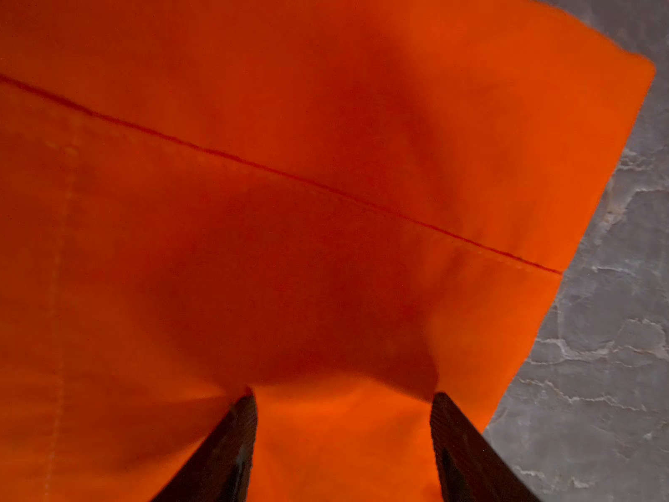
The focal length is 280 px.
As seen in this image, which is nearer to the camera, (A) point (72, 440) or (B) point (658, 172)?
(A) point (72, 440)

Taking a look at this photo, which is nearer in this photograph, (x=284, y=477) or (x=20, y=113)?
(x=20, y=113)

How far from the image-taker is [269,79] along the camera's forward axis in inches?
3.21

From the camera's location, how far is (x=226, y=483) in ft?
0.246

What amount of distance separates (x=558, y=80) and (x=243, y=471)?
6.17 inches

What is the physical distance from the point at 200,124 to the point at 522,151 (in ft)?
0.344

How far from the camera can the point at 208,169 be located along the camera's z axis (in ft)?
0.278

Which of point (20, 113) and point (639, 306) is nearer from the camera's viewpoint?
point (20, 113)

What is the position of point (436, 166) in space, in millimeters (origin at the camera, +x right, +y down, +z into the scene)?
(33, -26, 91)

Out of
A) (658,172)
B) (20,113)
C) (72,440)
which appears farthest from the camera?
(658,172)

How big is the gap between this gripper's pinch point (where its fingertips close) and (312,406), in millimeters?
16

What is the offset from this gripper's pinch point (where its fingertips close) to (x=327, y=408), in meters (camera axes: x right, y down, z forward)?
(-0.005, 0.005, 0.013)

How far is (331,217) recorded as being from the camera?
3.76 inches

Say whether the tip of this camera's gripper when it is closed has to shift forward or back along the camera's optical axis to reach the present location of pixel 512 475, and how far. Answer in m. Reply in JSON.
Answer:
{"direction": "back", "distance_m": 0.033}

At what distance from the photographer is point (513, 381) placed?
0.123 metres

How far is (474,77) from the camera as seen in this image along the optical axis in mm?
85

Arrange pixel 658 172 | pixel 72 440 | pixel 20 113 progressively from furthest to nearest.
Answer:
pixel 658 172 > pixel 72 440 > pixel 20 113

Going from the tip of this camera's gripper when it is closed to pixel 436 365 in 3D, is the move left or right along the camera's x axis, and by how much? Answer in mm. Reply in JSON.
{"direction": "right", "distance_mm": 39}

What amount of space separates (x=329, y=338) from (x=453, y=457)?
50 millimetres

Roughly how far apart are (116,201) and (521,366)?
163 mm

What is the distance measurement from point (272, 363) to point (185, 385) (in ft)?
0.100

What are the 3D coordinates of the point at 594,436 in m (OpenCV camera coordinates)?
(0.126, 0.084, 0.133)

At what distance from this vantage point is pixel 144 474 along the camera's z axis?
10.3 cm

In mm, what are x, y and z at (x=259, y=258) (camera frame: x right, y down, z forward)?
(-25, 2, 96)

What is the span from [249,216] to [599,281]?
15.3 centimetres

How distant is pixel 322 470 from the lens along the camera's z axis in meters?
0.112

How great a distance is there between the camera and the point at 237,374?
3.99 inches
